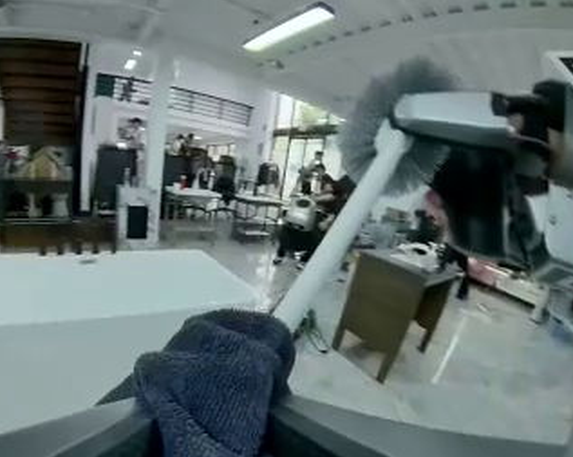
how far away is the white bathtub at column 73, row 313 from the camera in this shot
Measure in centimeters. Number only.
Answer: 74.3
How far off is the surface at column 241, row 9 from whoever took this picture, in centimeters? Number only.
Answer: 256.0
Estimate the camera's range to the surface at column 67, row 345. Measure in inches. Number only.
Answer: 28.0
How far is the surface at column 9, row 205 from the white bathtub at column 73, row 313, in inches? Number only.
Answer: 114.0
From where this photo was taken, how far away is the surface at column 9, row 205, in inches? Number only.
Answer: 85.5
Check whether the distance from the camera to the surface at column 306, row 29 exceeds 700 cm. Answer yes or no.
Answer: No.
